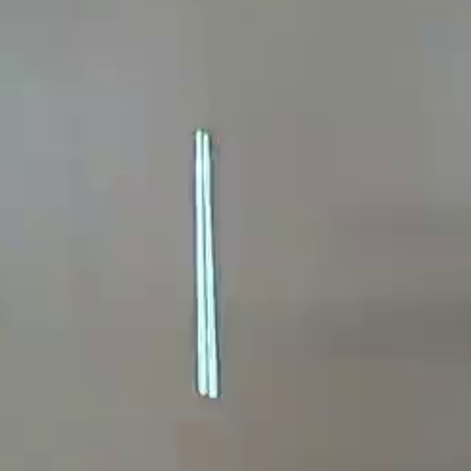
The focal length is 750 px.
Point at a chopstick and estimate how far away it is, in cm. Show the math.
Pixel: (204, 266)
Endpoints: (205, 129), (208, 396)
Apparent size = √((208 − 205)² + (396 − 129)²) = 267 px
Actual size ≈ 23.1 cm
Distance from the camera = focal length × actual size / apparent size = 750 × 23.1 / 267 = 64.9 cm
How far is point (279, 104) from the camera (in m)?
0.62
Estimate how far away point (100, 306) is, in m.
0.65
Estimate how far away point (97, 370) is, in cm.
65.3
